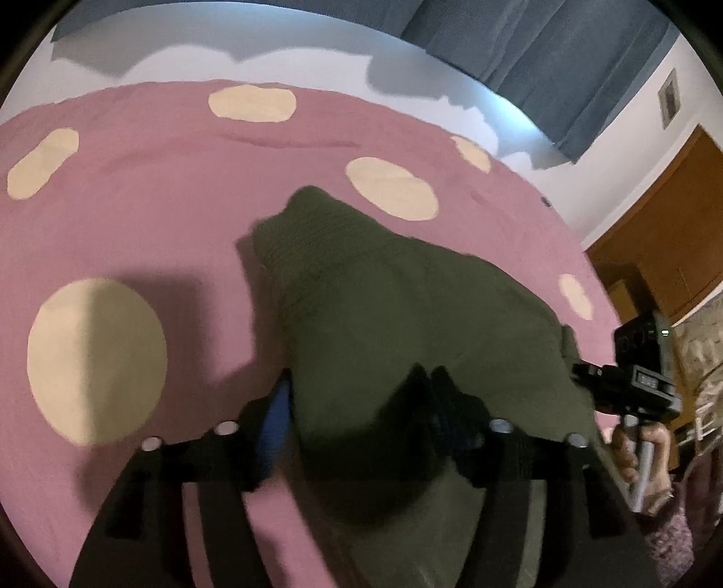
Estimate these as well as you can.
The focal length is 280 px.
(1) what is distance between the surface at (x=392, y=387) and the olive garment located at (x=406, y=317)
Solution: ~3.5 centimetres
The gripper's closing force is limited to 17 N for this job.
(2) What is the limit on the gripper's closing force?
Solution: 17 N
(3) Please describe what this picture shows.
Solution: A wide-angle view shows a dark green garment lying on a pink cloth with cream spots, with black gripper jaws in the foreground and a hand holding a black device at the right.
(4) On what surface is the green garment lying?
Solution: It is lying on a pink cloth with cream-coloured spots.
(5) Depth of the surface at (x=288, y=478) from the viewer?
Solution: ~10.8 centimetres
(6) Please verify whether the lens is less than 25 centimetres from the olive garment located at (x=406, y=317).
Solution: yes
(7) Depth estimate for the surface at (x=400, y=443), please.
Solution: ~10.4 centimetres
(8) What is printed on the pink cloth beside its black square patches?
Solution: The patches on the pink cloth are rounded and cream-coloured, not black squares.
